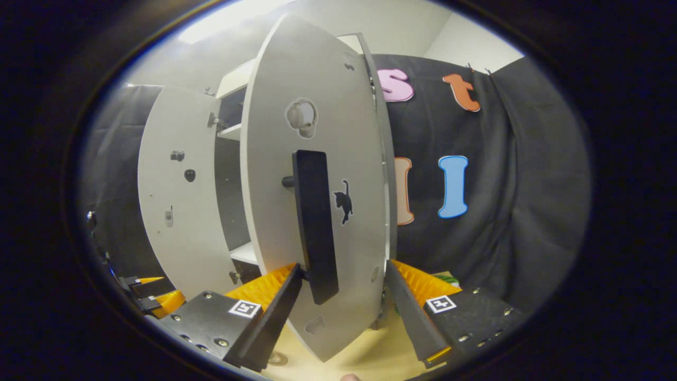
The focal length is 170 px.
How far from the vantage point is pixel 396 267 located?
0.418 ft

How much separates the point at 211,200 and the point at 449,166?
0.92 meters

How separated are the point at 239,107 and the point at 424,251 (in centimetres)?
110.4

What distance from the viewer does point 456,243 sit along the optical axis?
65.7 cm

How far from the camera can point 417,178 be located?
0.66 meters

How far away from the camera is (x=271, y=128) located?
0.398 ft

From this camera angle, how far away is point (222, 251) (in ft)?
1.43

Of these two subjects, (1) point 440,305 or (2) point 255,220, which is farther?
(2) point 255,220

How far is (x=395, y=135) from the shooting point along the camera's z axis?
64.6 centimetres

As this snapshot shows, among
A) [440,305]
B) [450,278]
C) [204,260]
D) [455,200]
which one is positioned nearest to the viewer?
[440,305]

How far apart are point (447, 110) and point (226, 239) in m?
1.09

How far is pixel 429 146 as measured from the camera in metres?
0.62

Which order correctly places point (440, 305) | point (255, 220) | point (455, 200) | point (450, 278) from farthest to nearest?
1. point (455, 200)
2. point (450, 278)
3. point (255, 220)
4. point (440, 305)

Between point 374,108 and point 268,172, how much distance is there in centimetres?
27.4

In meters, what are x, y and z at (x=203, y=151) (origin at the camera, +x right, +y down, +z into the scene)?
(-0.416, -0.153, 0.376)

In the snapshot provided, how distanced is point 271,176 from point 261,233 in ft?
0.17

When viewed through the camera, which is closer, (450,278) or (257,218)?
(257,218)

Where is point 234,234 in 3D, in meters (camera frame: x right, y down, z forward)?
(-0.385, 0.164, 0.522)

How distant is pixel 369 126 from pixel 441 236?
2.280ft

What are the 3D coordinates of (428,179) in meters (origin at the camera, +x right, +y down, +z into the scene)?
(0.383, -0.077, 0.647)

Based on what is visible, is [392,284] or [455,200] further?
[455,200]

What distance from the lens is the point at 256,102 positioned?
0.346 ft

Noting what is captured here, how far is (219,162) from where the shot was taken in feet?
1.51
